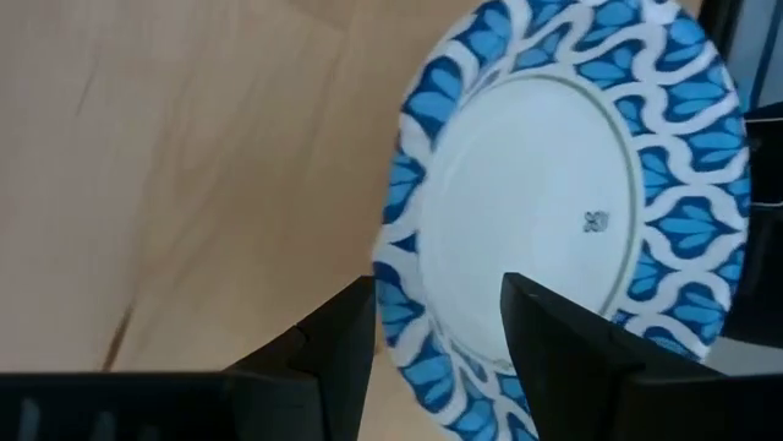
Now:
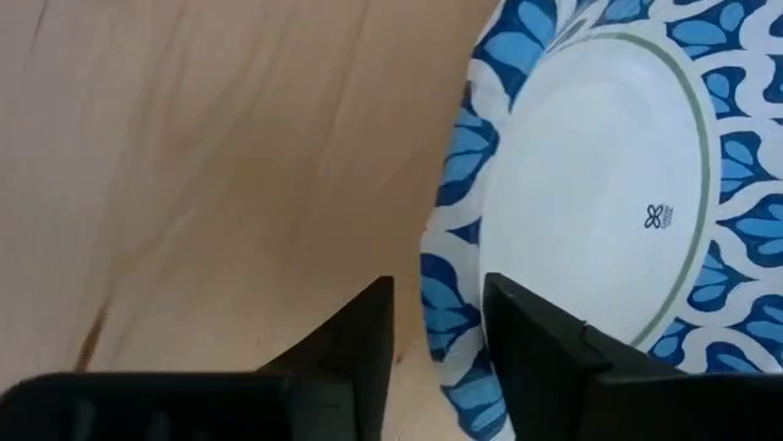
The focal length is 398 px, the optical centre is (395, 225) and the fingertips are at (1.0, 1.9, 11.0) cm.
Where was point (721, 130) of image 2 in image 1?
[637, 146]
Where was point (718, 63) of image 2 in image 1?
[623, 92]
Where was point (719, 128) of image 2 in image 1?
[635, 144]
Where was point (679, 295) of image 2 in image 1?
[620, 289]
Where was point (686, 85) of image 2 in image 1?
[603, 110]
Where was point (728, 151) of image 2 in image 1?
[646, 163]
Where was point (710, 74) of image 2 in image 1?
[619, 101]
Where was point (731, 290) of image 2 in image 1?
[660, 281]
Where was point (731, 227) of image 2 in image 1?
[656, 226]
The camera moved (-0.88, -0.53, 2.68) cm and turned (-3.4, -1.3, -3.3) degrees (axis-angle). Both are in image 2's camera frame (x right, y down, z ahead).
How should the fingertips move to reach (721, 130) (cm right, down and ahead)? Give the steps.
In image 1: (637, 146)
Lens distortion: small
Corrected for the turn = (637, 146) rotated by (3.4, 1.3, 3.3) degrees = (658, 135)
Parallax in x = 658 - 721 = -63 px
Pixels from centre = 658 - 395 = 263 px
Depth = (focal length * move right - pixels from centre * move ahead) / parallax = (398 * (-0.88) - 263 * 2.68) / (-63) = (-350.24 - 704.84) / (-63) = -1055.08 / (-63) = 16.7 cm
Right of the camera: about 13.9 cm
Down from the camera: about -4.1 cm
From the fingertips = (right, down, depth) - fingertips = (13.9, -4.1, 16.7) - (1.0, 1.9, 11.0) = (12.9, -6.0, 5.7) cm
Between the fingers? no
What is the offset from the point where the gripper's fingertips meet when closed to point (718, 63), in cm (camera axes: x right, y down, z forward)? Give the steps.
In image 1: (623, 92)
Lens distortion: small
Corrected for the turn = (623, 92) rotated by (3.4, 1.3, 3.3) degrees = (648, 77)
Parallax in x = 648 - 718 = -70 px
Pixels from centre = 648 - 395 = 253 px
Depth = (focal length * move right - pixels from centre * move ahead) / parallax = (398 * (-0.88) - 253 * 2.68) / (-70) = (-350.24 - 678.04) / (-70) = -1028.28 / (-70) = 14.7 cm
Right of the camera: about 12.1 cm
Down from the camera: about -6.1 cm
From the fingertips = (right, down, depth) - fingertips = (12.1, -6.1, 14.7) - (1.0, 1.9, 11.0) = (11.1, -8.0, 3.7) cm
Between the fingers? no
